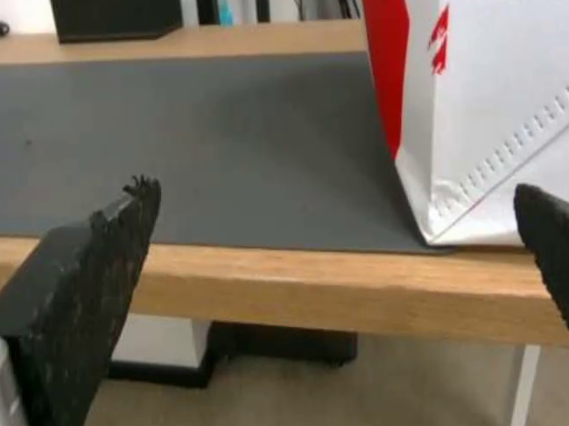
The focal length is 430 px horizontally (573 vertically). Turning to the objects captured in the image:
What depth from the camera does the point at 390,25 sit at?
244 mm

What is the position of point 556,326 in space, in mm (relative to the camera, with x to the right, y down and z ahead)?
(149, 47, 226)

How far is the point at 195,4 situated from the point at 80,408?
1.121 metres

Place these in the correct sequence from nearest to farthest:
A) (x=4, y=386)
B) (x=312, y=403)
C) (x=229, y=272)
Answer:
(x=4, y=386) < (x=229, y=272) < (x=312, y=403)

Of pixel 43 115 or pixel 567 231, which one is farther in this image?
pixel 43 115

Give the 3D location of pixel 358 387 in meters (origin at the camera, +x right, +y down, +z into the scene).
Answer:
(0.204, 0.359, 1.168)

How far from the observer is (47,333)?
7.9cm

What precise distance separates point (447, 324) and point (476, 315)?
0.016m

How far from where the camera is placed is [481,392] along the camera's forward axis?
111.4 cm

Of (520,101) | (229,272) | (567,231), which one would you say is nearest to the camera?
(567,231)

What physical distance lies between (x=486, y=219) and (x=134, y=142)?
30.7 centimetres

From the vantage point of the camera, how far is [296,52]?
603mm

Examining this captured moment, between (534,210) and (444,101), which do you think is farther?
(444,101)

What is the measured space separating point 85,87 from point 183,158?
26.1 cm

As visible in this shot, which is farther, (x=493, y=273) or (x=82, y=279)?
(x=493, y=273)

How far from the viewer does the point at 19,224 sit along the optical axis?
313mm

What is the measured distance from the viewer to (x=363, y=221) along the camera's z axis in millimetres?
276

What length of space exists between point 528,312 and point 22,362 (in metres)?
0.235

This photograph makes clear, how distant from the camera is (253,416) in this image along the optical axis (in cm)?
113.6

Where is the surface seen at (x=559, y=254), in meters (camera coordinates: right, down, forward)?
(0.069, 0.008, 0.104)

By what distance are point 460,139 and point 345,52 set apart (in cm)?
39.6

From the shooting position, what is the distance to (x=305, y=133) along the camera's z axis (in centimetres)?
38.6

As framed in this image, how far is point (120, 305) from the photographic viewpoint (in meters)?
0.105
